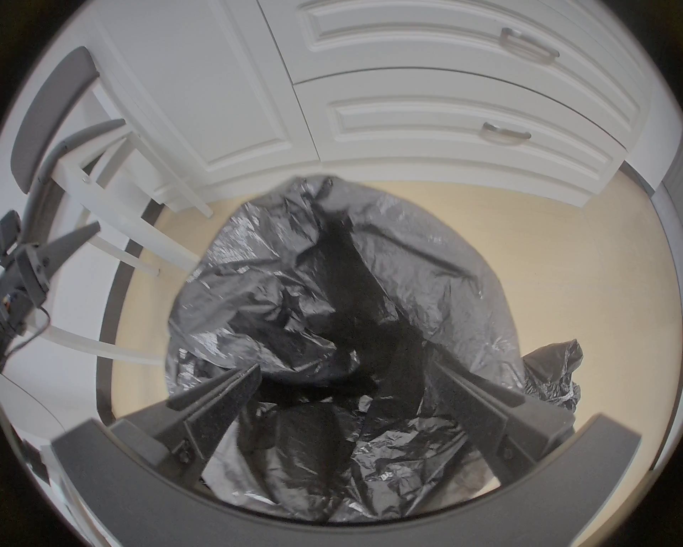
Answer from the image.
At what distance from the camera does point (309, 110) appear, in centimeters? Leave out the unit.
28.0
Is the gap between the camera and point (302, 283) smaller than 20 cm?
yes
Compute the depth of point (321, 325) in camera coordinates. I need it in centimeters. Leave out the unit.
14.9
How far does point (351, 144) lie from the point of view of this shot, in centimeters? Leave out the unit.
34.3
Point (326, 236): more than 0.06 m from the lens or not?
yes
